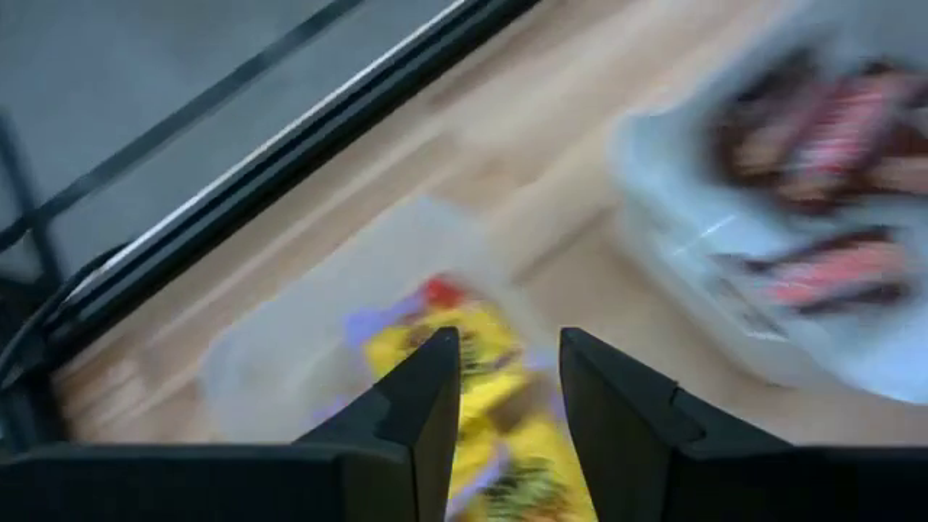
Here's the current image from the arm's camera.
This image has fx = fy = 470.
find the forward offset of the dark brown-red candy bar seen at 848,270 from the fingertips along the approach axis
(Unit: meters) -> roughly 0.096 meters
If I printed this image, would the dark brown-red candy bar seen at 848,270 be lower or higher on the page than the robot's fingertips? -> higher
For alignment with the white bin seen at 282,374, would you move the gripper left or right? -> left
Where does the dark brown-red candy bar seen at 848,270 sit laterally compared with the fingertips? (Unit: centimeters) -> right 15.7 centimeters
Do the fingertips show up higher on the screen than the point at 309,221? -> no
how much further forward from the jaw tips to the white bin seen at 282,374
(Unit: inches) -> roughly 4.9 inches
